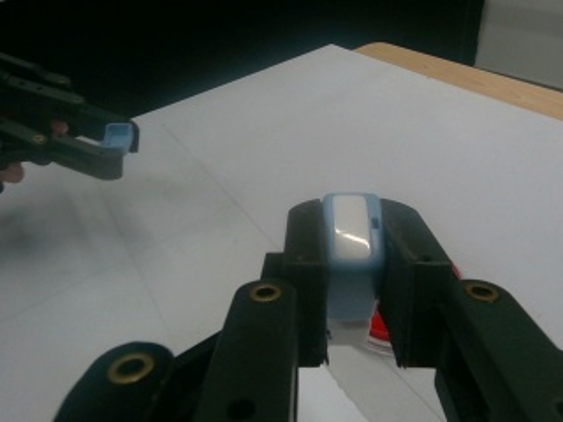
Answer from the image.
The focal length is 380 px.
Quick one: the point at [435, 29] or the point at [410, 148], which is farther out from the camera? Use a full sentence.
Answer:
Between the point at [410, 148] and the point at [435, 29], the more distant from the lens is the point at [435, 29].
Which of the point at [23, 238] and the point at [541, 236] is the camera farther from? Use a full sentence.
Answer:
Checking the point at [23, 238] against the point at [541, 236], the farther from the camera turns out to be the point at [23, 238].
How much further away from here is the point at [139, 150] than the point at [64, 118]? Use a full sentence.
Answer:
From the camera, the point at [139, 150] is more distant than the point at [64, 118] by 15.5 cm.
Estimate the camera's range to the point at [197, 203]. Use a full sentence.
Answer:
The camera depth at the point at [197, 203] is 34.6 cm.
Give an estimate of the distance between the point at [23, 238] and the point at [139, 150]. Use a full sentence.
Answer:
The Euclidean distance from the point at [23, 238] to the point at [139, 150] measures 14.2 cm.
